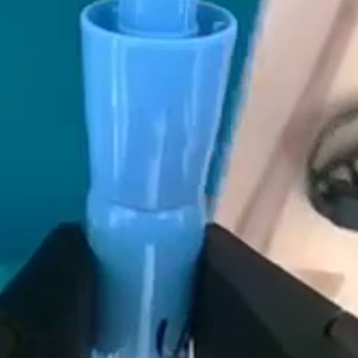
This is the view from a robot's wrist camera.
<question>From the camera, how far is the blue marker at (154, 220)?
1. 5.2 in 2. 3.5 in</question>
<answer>2</answer>
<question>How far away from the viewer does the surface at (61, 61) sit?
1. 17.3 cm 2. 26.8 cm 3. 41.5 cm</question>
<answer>2</answer>
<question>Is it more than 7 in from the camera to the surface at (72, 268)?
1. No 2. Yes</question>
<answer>1</answer>
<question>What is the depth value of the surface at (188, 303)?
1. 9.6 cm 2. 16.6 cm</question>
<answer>1</answer>
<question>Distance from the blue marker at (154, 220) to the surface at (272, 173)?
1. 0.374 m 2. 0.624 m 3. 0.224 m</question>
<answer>3</answer>
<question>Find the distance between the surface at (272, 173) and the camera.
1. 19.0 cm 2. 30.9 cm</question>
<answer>2</answer>
